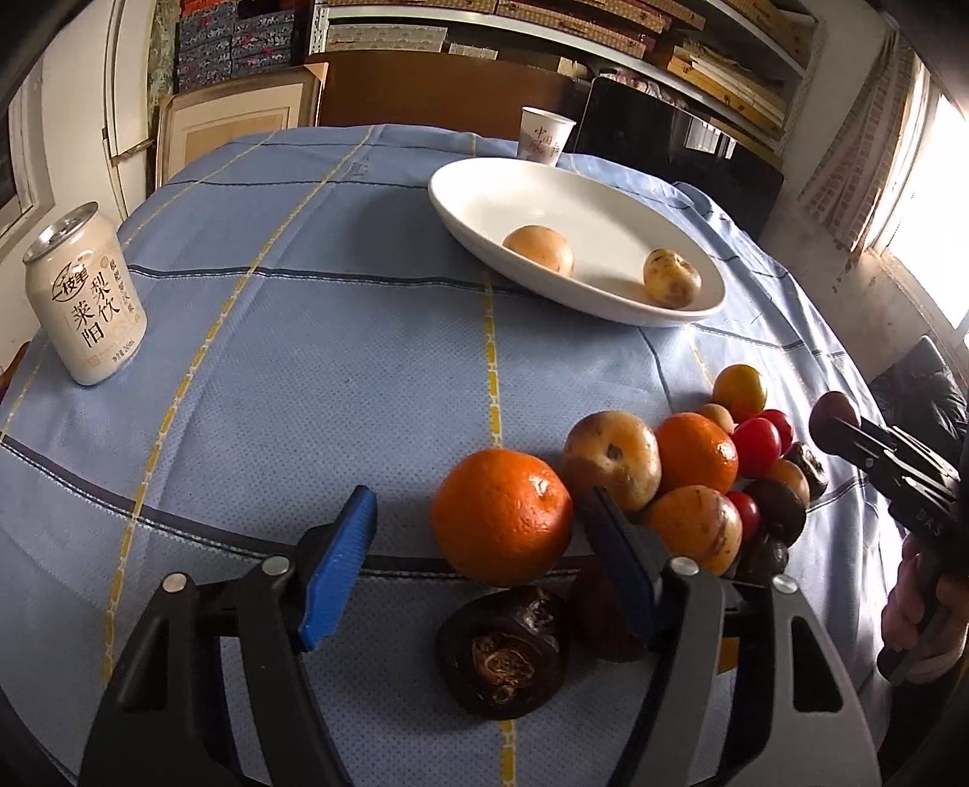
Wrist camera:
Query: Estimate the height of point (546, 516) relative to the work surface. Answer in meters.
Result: 0.038 m
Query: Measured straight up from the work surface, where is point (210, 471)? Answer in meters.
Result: 0.000 m
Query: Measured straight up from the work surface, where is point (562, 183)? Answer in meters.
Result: 0.021 m
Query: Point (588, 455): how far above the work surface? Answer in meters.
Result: 0.023 m
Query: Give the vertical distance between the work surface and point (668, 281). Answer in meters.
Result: 0.032 m
